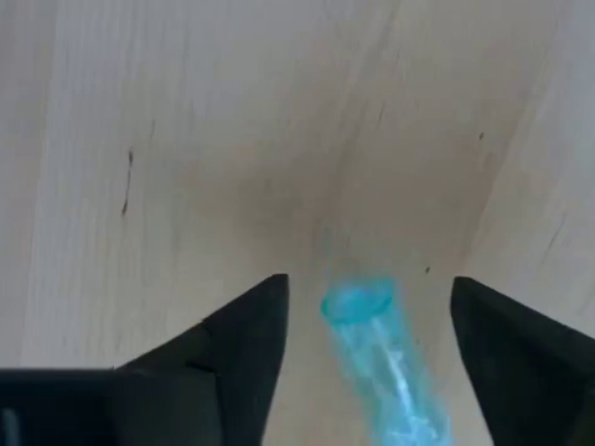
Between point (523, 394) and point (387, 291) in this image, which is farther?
point (387, 291)

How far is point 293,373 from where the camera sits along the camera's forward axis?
0.482ft

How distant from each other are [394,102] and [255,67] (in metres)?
0.042

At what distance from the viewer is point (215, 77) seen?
0.121 meters

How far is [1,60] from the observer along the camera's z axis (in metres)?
0.124

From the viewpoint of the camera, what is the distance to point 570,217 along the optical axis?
12.5 centimetres

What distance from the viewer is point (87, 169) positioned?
0.429 feet

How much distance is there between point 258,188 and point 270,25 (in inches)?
1.88

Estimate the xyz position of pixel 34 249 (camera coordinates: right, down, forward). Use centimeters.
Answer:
(-8.6, 0.9, 13.9)

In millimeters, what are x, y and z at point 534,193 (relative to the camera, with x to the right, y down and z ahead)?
(78, -10, 124)

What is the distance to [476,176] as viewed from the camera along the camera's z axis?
0.124 metres

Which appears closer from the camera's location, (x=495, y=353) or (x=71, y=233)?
(x=495, y=353)

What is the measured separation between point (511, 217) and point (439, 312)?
4.1 cm

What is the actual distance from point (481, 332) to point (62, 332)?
0.138m

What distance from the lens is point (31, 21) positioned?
0.120 metres

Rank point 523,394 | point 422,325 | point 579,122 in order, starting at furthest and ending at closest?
point 422,325 → point 579,122 → point 523,394

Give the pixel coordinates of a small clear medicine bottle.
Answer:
[377,353]

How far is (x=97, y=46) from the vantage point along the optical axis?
0.396 feet
